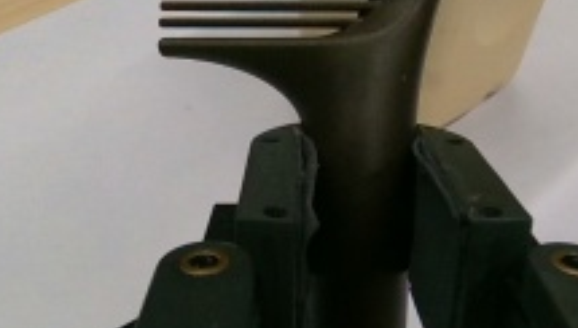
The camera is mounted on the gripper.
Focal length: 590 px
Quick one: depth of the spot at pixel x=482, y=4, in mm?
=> 199 mm
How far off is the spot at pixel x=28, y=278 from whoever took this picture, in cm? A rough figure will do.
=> 21 cm
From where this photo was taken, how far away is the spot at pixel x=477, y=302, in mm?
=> 78 mm
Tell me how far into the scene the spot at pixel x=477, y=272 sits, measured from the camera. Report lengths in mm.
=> 77 mm
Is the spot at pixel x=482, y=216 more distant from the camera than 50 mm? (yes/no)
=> Yes
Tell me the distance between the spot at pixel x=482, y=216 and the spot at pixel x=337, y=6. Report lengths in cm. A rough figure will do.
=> 4 cm
